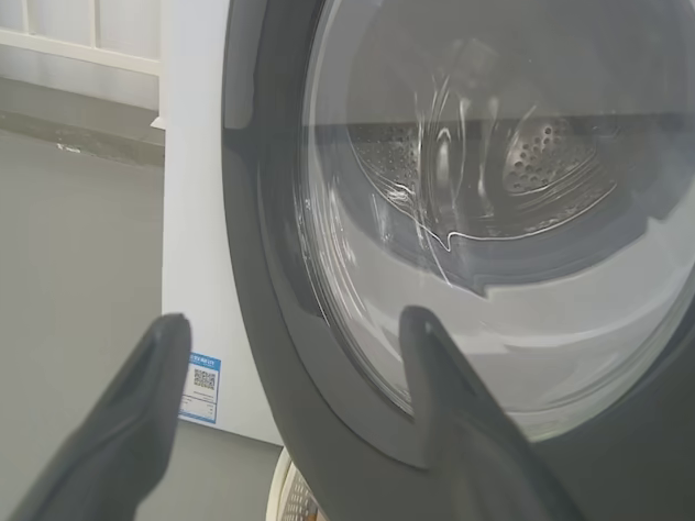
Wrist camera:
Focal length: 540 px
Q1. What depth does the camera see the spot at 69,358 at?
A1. 75.0 centimetres

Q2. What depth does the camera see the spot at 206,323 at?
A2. 58.6 centimetres

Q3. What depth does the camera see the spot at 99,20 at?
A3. 132.9 centimetres

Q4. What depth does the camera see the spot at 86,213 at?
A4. 111.9 centimetres

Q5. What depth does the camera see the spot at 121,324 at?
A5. 83.6 centimetres

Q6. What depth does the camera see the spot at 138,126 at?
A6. 142.0 centimetres

